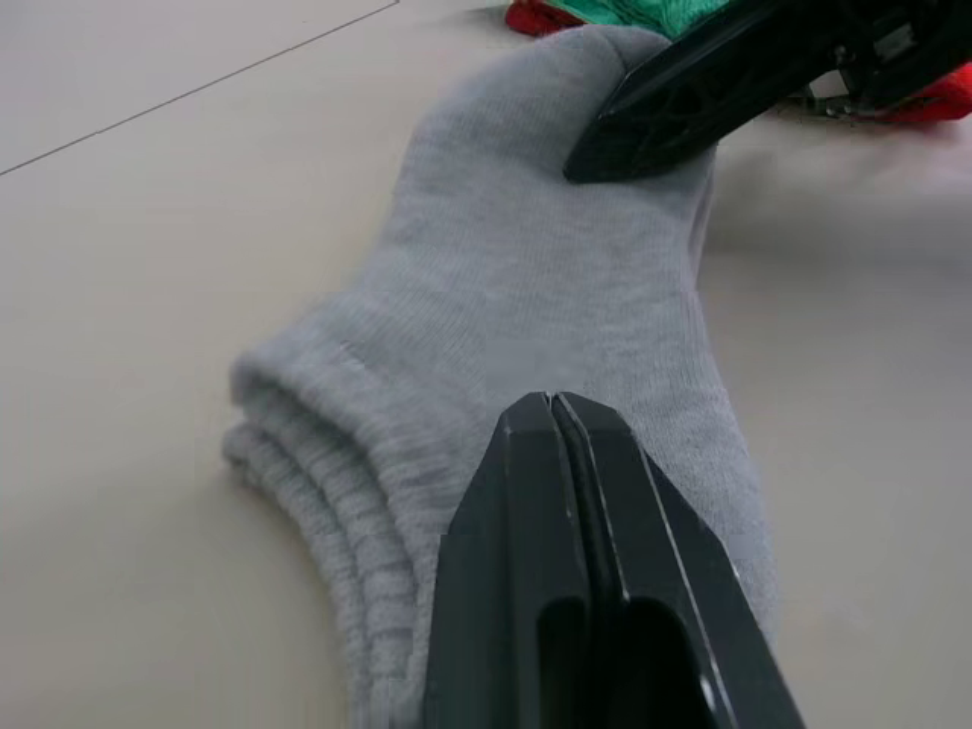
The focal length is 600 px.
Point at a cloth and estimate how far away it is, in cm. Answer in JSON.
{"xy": [511, 280], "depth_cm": 13.2}
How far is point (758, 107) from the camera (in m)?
0.147
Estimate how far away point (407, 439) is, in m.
0.092
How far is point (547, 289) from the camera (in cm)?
13.1
